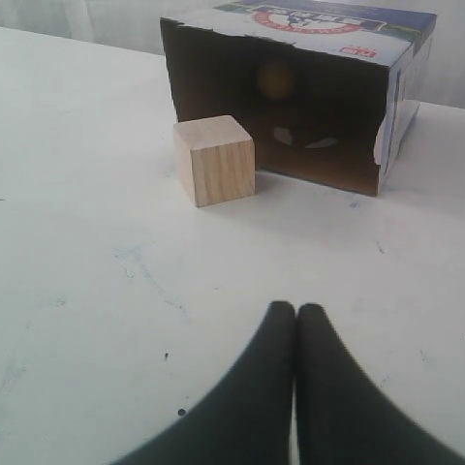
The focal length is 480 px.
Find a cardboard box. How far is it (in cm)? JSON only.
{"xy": [358, 58], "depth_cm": 41.2}
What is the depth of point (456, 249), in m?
0.413
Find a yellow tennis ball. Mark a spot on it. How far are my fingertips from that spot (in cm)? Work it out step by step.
Where the fingertips would meet: at (294, 339), depth ≈ 12.0 cm
Yellow tennis ball: at (276, 79), depth ≈ 45.3 cm
Ahead = object depth - fingertip depth = 45.3 - 12.0 = 33.3 cm
Right of the fingertips ≈ -1.8 cm
Down from the fingertips ≈ -15.8 cm
Distance = sqrt(ahead^2 + right^2 + down^2) = sqrt(33.3^2 + (-1.8)^2 + (-15.8)^2) = 36.9 cm
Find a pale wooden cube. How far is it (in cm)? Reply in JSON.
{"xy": [214, 147], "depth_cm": 42.3}
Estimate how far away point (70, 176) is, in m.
0.487
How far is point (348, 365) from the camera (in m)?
0.088
